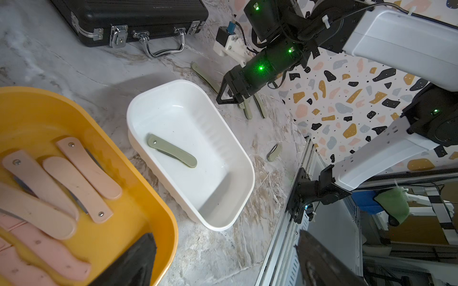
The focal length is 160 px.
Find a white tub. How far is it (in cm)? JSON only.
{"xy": [174, 111], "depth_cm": 32.8}
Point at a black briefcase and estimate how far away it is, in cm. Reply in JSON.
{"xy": [105, 22], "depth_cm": 24.3}
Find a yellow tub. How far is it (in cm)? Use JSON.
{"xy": [40, 117], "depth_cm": 19.1}
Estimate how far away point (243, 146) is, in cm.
44.5
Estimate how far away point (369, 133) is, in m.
0.639
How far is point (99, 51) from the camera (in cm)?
27.6
